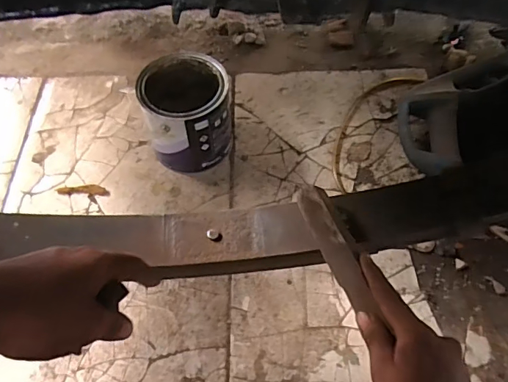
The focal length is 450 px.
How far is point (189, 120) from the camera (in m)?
0.732
